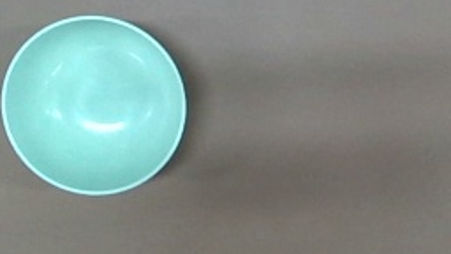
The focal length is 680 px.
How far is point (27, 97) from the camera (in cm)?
52.5
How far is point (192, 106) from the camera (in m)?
0.554
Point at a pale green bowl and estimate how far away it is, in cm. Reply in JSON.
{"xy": [96, 104], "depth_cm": 54.9}
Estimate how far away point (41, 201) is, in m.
0.567
